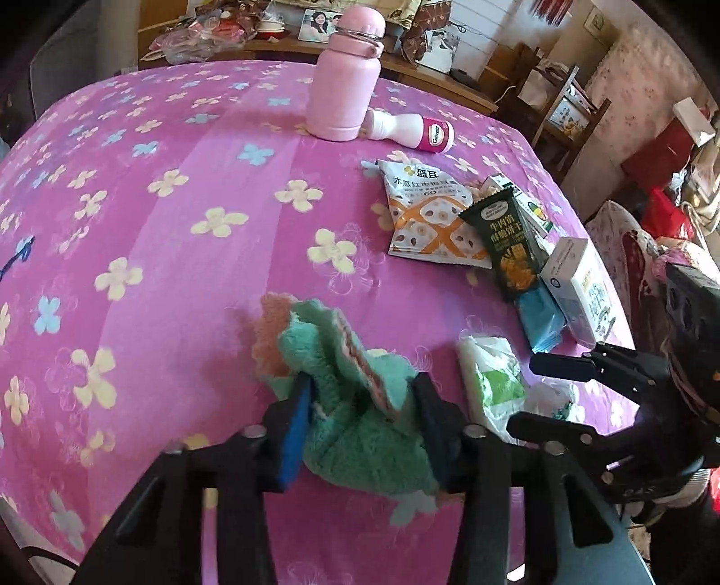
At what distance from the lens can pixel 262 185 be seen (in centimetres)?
21.4

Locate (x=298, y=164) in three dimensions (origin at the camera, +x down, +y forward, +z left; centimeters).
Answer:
(-14.1, 23.9, 5.9)

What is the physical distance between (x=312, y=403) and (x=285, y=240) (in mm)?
126

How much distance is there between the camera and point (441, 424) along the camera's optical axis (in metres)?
0.081

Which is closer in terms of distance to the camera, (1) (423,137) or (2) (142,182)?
(2) (142,182)

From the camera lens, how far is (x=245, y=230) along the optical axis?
0.187 metres

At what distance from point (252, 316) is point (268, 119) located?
0.900 feet

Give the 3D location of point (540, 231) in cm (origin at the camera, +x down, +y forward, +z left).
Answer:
(-9.4, 27.4, -22.0)

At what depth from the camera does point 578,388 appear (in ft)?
0.679

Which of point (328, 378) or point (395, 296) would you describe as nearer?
point (328, 378)

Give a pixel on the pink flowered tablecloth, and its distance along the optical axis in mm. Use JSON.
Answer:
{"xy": [158, 270], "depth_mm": 153}

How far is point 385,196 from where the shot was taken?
0.808 ft

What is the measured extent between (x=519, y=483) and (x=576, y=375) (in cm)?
14.4

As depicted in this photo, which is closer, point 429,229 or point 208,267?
point 208,267

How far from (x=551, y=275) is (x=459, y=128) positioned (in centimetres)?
41.4

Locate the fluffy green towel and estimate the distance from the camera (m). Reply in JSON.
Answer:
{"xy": [360, 405], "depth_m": 0.117}

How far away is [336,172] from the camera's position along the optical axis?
24.7 centimetres

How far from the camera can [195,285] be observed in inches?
6.18

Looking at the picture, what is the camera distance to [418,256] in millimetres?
210
